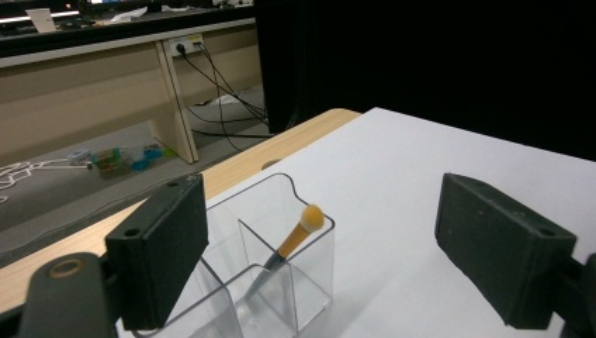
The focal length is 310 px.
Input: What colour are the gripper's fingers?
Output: Black
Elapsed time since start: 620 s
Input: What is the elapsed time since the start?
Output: 620 seconds
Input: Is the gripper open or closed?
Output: Open
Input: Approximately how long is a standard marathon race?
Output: About 42.2 kilometres
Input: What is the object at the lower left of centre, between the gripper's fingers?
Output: It is a clear plastic organiser with compartments.
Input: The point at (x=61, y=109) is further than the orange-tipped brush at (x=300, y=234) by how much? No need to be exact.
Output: 1.1m
